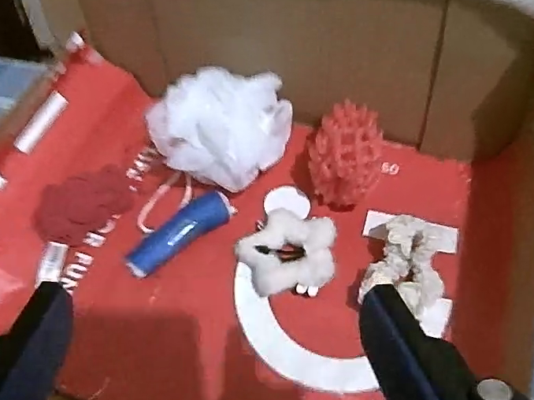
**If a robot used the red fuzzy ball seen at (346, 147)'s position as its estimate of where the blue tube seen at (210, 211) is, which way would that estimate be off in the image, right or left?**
Right

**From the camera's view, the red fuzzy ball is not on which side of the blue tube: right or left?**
Left

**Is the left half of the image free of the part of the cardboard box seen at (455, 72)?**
Yes

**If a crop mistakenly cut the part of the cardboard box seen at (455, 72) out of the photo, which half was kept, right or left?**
Left

